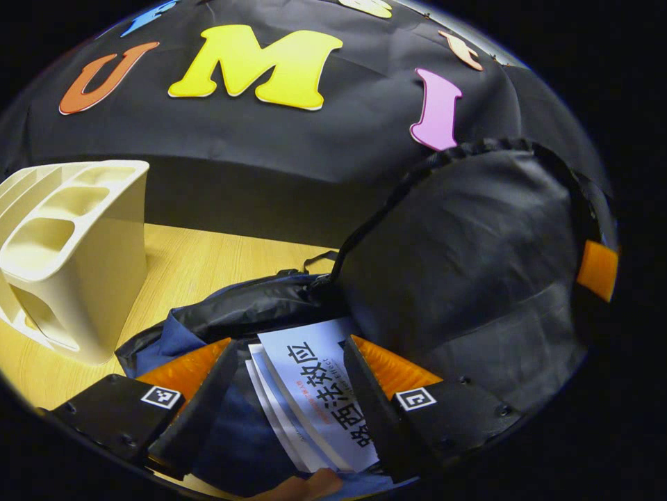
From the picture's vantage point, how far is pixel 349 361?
0.128m

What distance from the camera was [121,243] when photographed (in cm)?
15.9

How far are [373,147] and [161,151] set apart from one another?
1.428 feet

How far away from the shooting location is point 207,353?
105 mm

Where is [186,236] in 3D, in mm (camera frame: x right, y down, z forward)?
(-311, -36, 392)

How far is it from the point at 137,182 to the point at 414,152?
500 millimetres

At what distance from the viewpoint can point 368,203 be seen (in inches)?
19.11

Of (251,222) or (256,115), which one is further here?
(251,222)

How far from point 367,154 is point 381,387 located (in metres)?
0.436

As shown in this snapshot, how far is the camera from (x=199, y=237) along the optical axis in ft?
1.331

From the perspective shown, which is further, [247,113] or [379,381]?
[247,113]

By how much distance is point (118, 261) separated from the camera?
0.510 feet

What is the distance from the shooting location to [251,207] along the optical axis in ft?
1.419

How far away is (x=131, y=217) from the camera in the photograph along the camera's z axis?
17.1 cm

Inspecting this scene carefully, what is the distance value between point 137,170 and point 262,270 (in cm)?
28.2

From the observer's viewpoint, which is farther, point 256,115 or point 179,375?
point 256,115

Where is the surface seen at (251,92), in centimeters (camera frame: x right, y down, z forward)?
(-14.8, -37.4, 31.8)

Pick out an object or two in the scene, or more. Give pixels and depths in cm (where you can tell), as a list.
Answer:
- wooden table (201, 264): 33.6 cm
- books (309, 396)
- cream bookshelf (69, 257)
- open schoolbag (243, 307)
